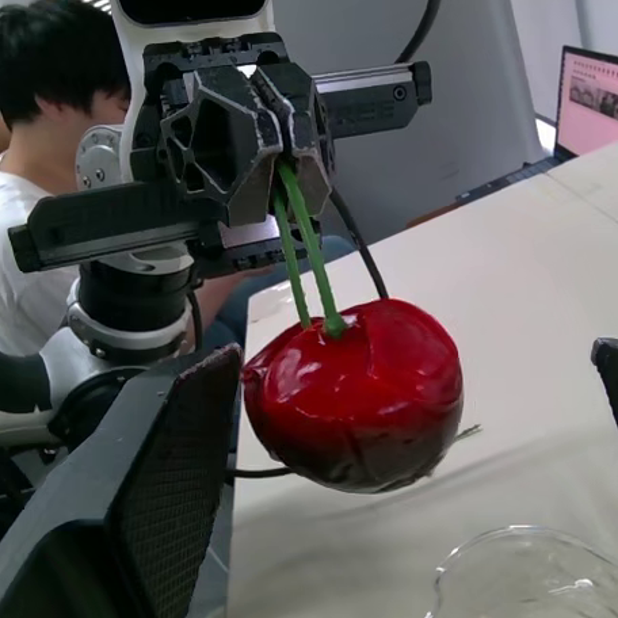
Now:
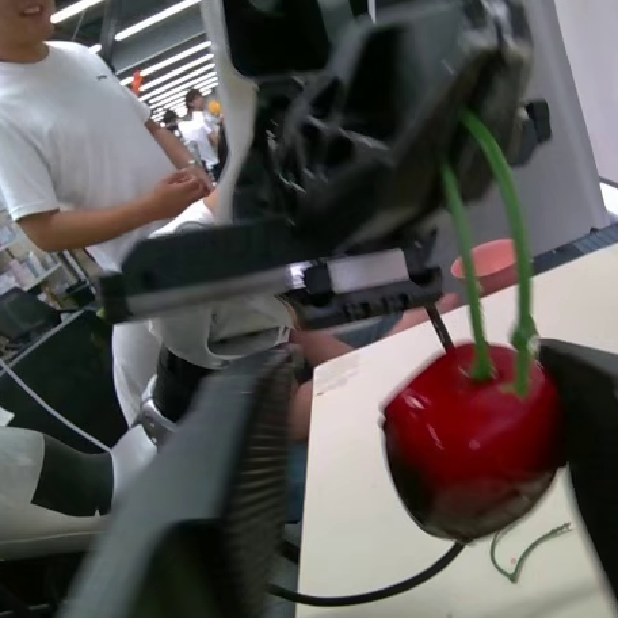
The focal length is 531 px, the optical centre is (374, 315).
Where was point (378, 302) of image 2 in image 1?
moved
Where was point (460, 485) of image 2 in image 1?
moved
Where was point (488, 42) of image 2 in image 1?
moved
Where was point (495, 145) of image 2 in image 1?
moved
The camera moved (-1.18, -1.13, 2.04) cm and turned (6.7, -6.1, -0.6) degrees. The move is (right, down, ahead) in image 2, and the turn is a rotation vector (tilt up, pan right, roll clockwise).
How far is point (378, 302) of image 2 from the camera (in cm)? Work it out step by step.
In image 1: it moved, so can't triangulate
Estimated depth ≈ 11.8 cm
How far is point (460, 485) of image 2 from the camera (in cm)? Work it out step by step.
In image 1: it moved, so can't triangulate
Estimated depth ≈ 8.0 cm
